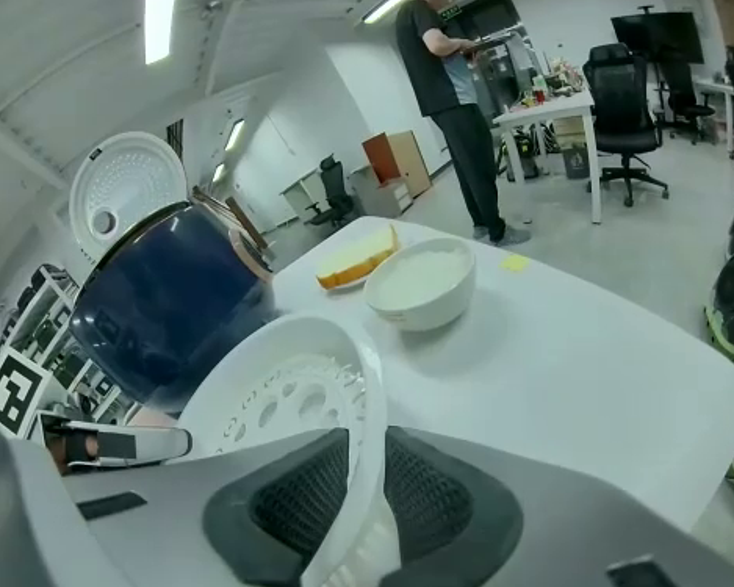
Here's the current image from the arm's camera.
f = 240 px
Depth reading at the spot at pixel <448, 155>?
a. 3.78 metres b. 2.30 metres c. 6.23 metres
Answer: a. 3.78 metres
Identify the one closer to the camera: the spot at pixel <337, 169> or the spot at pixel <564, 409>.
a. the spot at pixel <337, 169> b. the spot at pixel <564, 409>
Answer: b. the spot at pixel <564, 409>
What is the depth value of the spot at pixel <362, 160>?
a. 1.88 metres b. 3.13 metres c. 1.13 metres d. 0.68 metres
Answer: b. 3.13 metres
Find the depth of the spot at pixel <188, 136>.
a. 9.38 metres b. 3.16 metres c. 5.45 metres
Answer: b. 3.16 metres
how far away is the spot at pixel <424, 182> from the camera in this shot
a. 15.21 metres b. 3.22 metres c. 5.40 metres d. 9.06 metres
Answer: b. 3.22 metres
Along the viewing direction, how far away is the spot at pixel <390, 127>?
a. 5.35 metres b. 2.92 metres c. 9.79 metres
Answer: b. 2.92 metres
